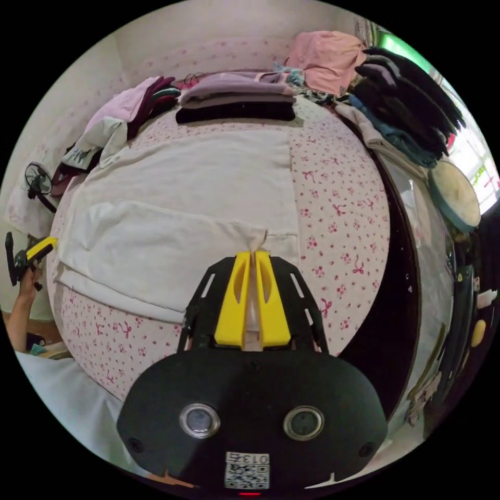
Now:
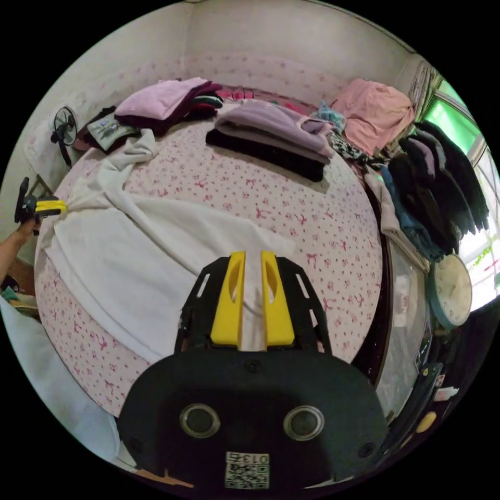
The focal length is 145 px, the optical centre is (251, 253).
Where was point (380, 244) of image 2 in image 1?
[371, 157]
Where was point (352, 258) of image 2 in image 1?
[347, 170]
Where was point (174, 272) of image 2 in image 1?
[184, 220]
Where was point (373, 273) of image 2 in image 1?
[373, 181]
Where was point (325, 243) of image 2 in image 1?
[317, 162]
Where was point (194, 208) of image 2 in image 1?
[186, 168]
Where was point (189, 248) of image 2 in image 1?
[192, 196]
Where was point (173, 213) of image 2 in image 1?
[169, 179]
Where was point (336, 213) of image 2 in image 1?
[318, 139]
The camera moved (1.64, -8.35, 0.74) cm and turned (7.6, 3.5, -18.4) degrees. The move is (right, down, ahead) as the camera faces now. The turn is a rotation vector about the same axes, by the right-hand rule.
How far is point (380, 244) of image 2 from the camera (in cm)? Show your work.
In image 1: (371, 157)
Lens distortion: too large to triangulate
Depth by eye ≈ 30.7 cm
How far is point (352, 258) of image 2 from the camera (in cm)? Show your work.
In image 1: (347, 170)
Lens distortion: too large to triangulate
Depth by eye ≈ 26.9 cm
